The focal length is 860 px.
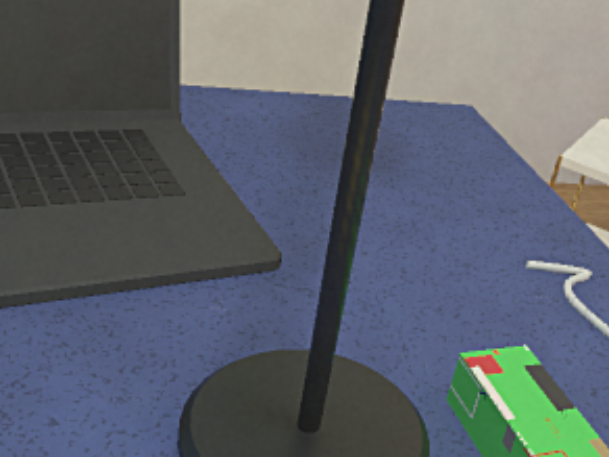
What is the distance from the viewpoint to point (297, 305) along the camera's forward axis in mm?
573

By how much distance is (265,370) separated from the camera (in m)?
0.48

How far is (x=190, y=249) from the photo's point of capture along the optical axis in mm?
591

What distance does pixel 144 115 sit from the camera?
756 mm

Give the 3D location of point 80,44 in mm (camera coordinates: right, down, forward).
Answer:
(-175, -147, 718)

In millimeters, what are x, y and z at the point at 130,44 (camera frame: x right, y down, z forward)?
(-140, -151, 735)

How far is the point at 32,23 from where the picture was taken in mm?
700

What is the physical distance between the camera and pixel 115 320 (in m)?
0.54

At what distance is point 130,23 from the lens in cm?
73.1

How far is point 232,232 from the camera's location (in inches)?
24.31

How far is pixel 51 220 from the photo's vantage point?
599 mm
